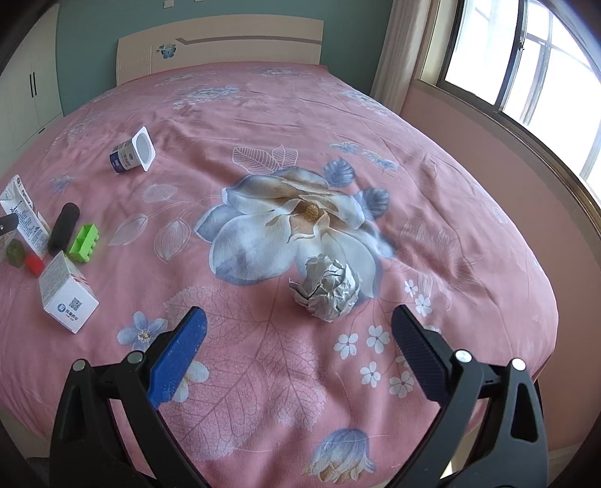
What's the z-distance of the spot at pixel column 175, row 219 from the camera? (Unit: inches) Round it.
9

I'm trying to figure out how much farther back the spot at pixel column 339, row 149 is than the spot at pixel column 268, row 418. Any idea? (Unit: inches) Round it.
10

Please report the distance between the lens and the spot at pixel column 413, row 403. (Unit: inches) Round it.
5

Tell me if the spot at pixel column 216, row 63 is farther away than the spot at pixel column 455, row 85. Write 1 for yes and 0 for no.
1

